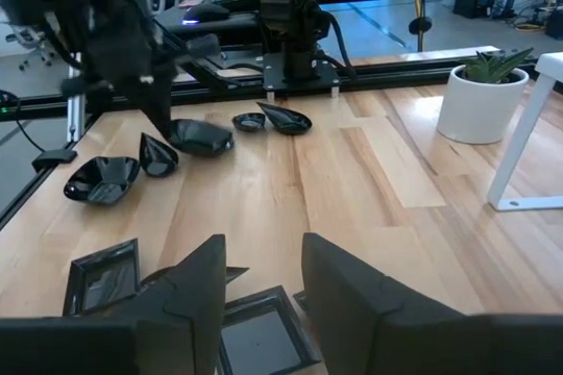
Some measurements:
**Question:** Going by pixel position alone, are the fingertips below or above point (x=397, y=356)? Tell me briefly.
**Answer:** In the picture, the fingertips are above point (x=397, y=356).

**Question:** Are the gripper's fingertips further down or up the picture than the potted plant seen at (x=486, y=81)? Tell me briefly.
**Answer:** In the picture, the gripper's fingertips appear further down.

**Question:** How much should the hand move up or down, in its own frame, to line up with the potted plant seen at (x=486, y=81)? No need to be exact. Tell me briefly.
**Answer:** That's 37 mm up, gripper frame.

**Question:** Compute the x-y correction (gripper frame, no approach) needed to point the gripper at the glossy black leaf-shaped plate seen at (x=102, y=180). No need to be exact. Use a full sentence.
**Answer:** It's 167 mm left and 74 mm down in the gripper's frame.

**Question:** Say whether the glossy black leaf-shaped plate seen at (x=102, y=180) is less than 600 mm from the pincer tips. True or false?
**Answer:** True.

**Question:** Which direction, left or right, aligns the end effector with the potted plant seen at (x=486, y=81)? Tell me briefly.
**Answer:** My answer: right.

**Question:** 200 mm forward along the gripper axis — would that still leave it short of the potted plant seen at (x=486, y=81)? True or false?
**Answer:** True.

